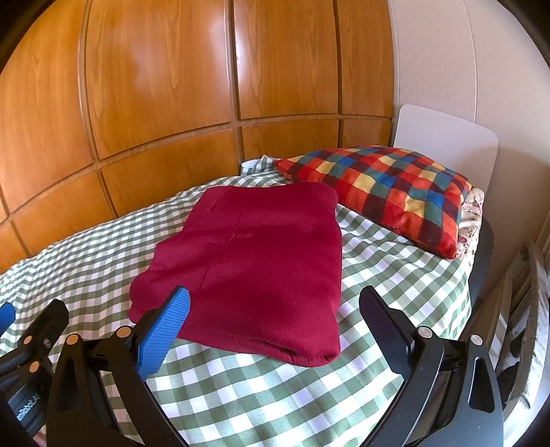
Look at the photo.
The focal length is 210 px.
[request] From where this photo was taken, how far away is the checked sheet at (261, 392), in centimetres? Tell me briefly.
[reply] Roughly 14.3 centimetres from the viewpoint.
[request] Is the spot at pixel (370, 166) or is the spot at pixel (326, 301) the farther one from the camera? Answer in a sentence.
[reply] It would be the spot at pixel (370, 166).
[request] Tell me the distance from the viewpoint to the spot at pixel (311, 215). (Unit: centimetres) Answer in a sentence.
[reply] I'd say 26.5 centimetres.
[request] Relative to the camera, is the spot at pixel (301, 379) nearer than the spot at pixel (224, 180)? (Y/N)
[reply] Y
